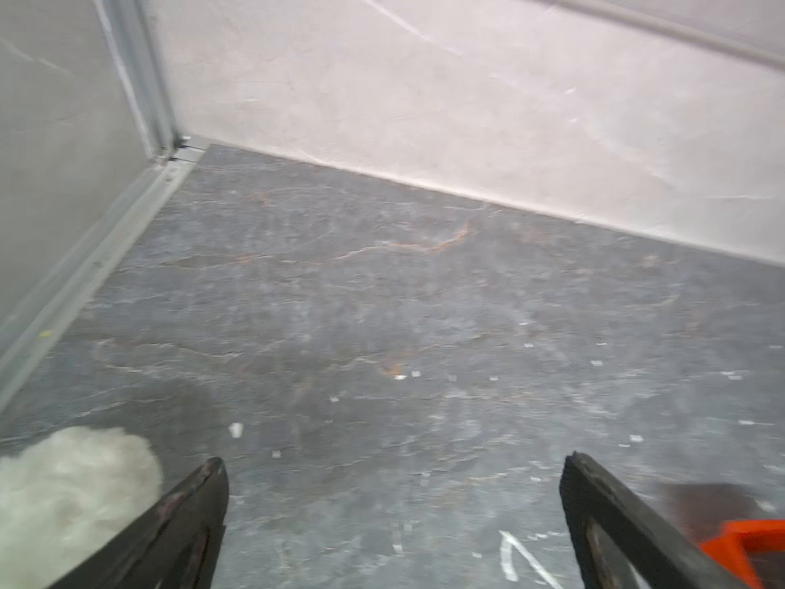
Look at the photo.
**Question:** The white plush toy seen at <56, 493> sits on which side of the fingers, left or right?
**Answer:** Left.

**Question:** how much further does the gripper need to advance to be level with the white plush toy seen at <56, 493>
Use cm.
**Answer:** 2.8 cm.

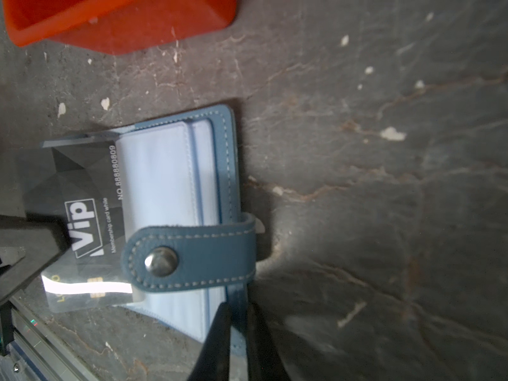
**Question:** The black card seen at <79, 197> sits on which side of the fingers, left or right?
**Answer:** Left.

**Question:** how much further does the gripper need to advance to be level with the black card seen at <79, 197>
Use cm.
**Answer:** 4.1 cm.

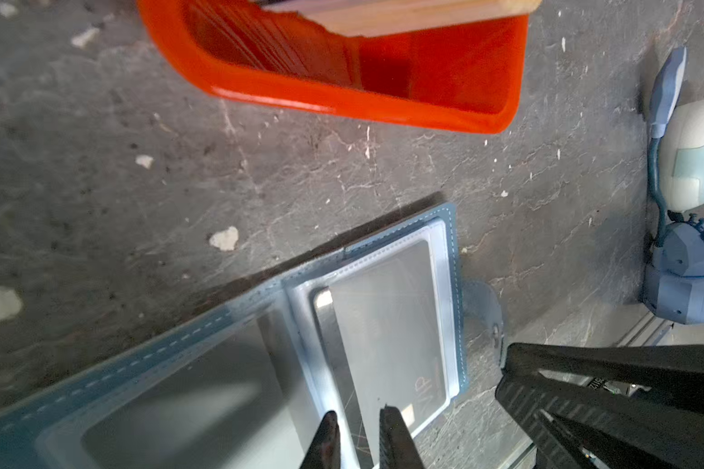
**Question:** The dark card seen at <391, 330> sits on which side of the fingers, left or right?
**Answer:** Right.

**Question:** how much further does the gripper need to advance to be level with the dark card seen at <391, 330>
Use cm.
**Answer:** 4.2 cm.

